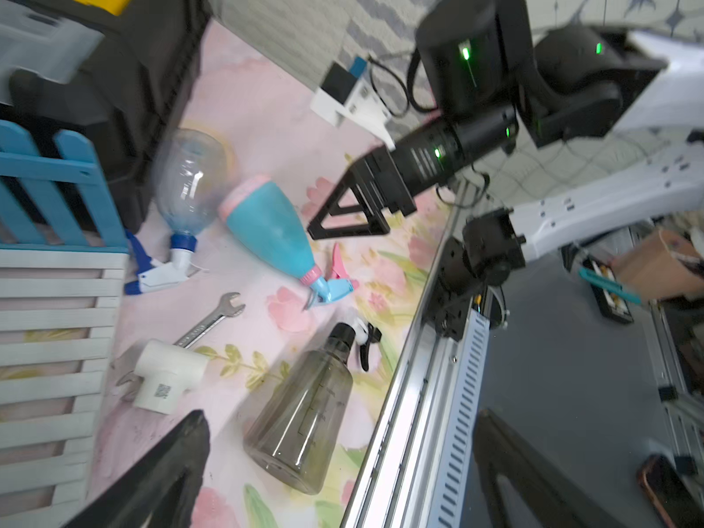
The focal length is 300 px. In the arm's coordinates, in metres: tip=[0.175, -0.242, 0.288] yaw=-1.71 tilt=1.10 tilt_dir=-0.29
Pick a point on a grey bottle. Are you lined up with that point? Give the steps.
Grey bottle: at (289, 441)
Where the gripper would land if lowered straight down: (268, 459)
Error right in the image ~ 0.017 m
Error up in the image ~ 0.014 m
Image right, in the arm's axes = (cos(yaw), sin(yaw)) = (cos(-1.71), sin(-1.71)) = (-0.139, -0.990)
Image up, in the arm's axes = (-sin(yaw), cos(yaw)) = (0.990, -0.139)
Move = error right * image right + error up * image up = 0.017 * (-0.139, -0.990) + 0.014 * (0.990, -0.139) = (0.011, -0.019) m
Goal = tip + move = (0.175, -0.242) + (0.011, -0.019) = (0.186, -0.261) m
Distance to move = sqrt(0.011**2 + (-0.019)**2) = 0.022 m
Lined up (within 0.02 m)? 0.022 >= 0.02, so no
